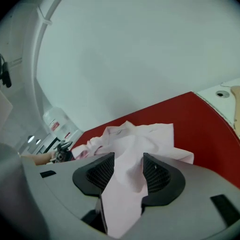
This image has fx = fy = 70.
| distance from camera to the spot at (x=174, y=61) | 21.9 centimeters. |
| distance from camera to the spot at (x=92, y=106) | 60.5 centimeters. |
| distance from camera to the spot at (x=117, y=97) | 46.5 centimeters. |
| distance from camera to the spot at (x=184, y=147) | 13.4 centimeters. |
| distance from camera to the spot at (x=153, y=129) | 23.7 centimeters. |
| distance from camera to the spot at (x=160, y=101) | 36.7 centimeters. |
